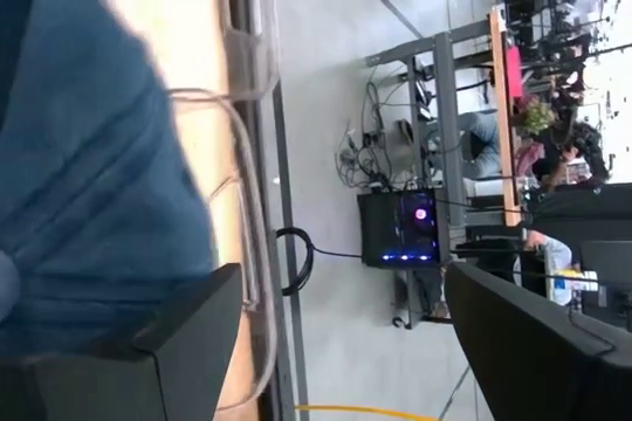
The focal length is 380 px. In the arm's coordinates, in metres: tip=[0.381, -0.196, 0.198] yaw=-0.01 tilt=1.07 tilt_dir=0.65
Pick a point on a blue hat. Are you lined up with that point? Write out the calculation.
Blue hat: pixel (46, 176)
Spot straight below the gripper: (46, 282)
Offset right in the picture: about -0.060 m
Offset up in the picture: about 0.023 m
Picture right, in the arm's axes = (cos(yaw), sin(yaw)) = (cos(-0.01), sin(-0.01)) = (1.000, -0.010)
Picture up, in the arm's axes = (-sin(yaw), cos(yaw)) = (0.010, 1.000)
Move = offset right * picture right + offset up * picture up = -0.060 * (1.000, -0.010) + 0.023 * (0.010, 1.000) = (-0.060, 0.024) m
New position = tip + move = (0.381, -0.196) + (-0.060, 0.024) = (0.321, -0.172) m
Distance to move = sqrt((-0.060)^2 + 0.024^2) = 0.065 m
Lined up (within 0.02 m)? 0.065 >= 0.02, so no
